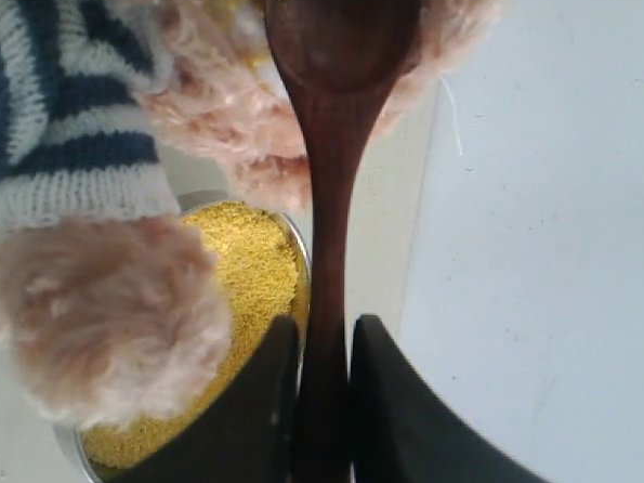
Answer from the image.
Q: What depth does the camera see point (254, 132) at?
A) 25 centimetres B) 15 centimetres C) 41 centimetres
A: B
Q: Which sits in front relative to the camera, point (330, 430) or point (278, 153)?
A) point (278, 153) B) point (330, 430)
A: B
Q: How far away from the viewer does point (378, 376) sit?
A) 4 centimetres B) 9 centimetres C) 20 centimetres
A: B
Q: Find the distance between point (260, 368) and the camera.
A) 5 centimetres B) 9 centimetres
A: B
Q: How much further from the camera does point (127, 451) appear to be than point (25, 90)?
A) 14 centimetres B) 8 centimetres
A: A
Q: How far do you reckon point (330, 430) is from point (127, 451)?
A) 32 centimetres B) 10 centimetres C) 18 centimetres D) 56 centimetres
A: C
